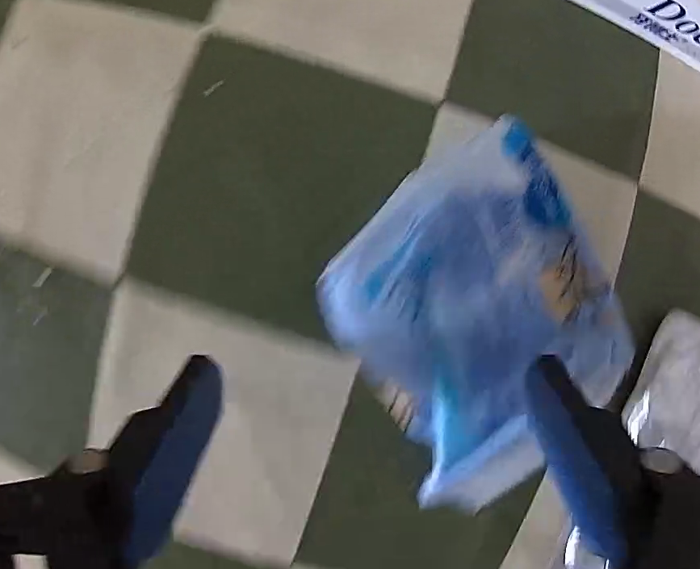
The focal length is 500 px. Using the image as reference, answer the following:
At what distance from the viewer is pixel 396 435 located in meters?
0.166

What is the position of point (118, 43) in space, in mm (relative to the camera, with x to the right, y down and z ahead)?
(-81, -80, 143)

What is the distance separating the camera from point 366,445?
6.47 inches

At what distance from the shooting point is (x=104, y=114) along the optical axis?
0.145 metres

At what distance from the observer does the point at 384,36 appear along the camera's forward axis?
151 millimetres

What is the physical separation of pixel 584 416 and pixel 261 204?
0.111 m

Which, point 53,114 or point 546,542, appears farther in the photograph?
point 546,542

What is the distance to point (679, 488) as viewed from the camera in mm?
66

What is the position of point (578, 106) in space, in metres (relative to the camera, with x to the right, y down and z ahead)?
(0.084, -0.064, 0.159)

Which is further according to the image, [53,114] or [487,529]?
[487,529]

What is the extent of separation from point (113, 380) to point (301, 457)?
0.069 m

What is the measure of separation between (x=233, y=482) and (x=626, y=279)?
0.527 ft

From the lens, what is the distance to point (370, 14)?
0.150 m

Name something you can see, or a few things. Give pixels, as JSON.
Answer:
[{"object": "blurred blue plastic packet", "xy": [472, 294]}]

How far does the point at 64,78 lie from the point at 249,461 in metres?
0.147

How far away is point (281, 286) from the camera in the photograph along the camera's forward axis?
0.155 meters

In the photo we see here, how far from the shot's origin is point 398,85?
15.3 centimetres
